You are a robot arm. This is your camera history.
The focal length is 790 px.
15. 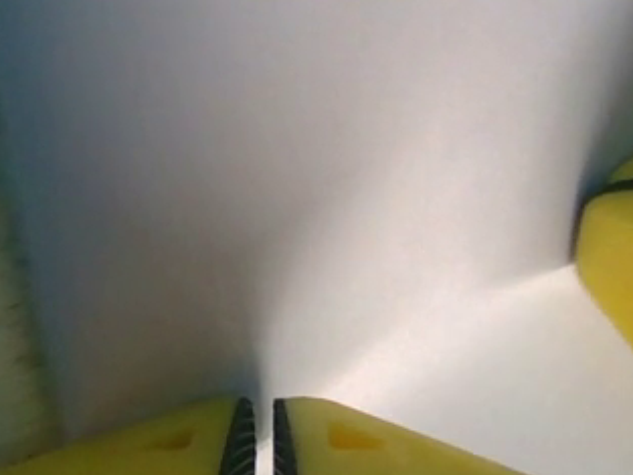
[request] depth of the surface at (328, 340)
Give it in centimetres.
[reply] 9.8 cm.
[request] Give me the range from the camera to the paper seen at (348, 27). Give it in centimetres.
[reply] 7.8 cm.
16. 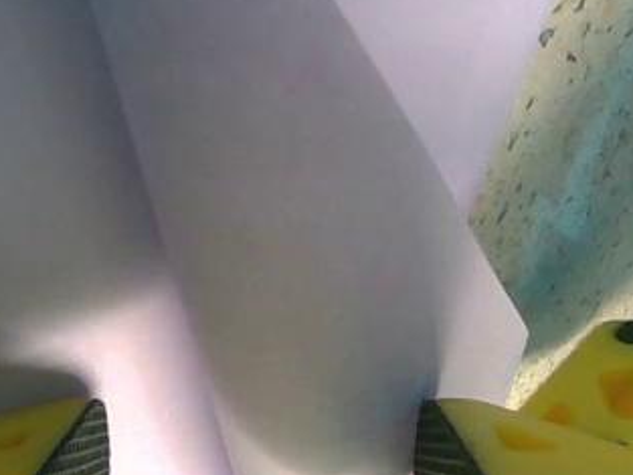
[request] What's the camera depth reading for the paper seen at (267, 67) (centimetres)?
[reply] 7.3 cm.
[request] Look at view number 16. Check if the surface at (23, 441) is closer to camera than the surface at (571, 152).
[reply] Yes.
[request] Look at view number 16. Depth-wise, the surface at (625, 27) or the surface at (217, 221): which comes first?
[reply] The surface at (217, 221).
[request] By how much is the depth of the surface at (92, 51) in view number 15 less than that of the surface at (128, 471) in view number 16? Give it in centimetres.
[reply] 4.1 cm.
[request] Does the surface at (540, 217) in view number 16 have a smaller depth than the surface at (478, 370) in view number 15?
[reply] No.
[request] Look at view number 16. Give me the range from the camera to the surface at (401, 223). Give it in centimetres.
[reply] 9.0 cm.
